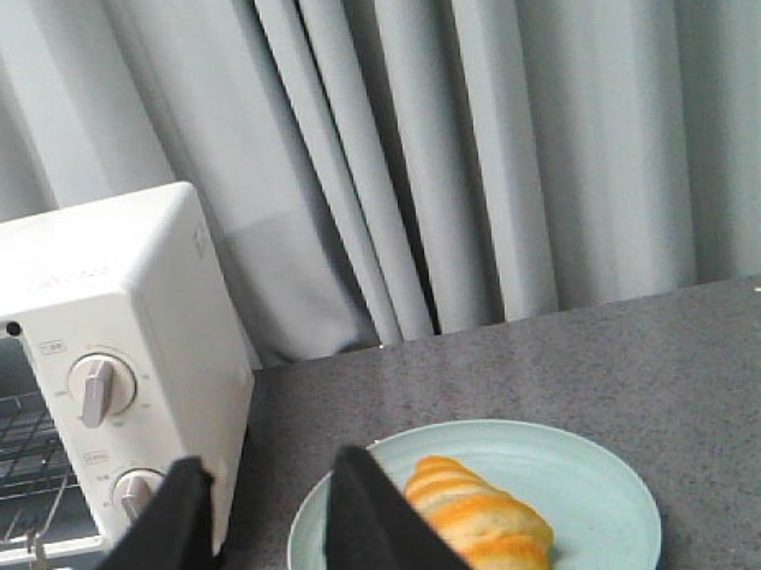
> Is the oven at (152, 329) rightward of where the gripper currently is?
no
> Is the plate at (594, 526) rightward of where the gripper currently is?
yes
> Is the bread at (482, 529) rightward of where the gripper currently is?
yes
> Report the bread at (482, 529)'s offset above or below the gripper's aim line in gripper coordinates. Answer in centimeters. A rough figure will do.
19 centimeters down
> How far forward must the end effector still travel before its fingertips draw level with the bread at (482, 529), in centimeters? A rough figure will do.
24 centimeters
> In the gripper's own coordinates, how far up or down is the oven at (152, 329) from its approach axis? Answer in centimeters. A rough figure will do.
10 centimeters down
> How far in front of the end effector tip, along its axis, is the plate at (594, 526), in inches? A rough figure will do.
11 inches
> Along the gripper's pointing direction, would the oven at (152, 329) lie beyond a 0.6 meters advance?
no
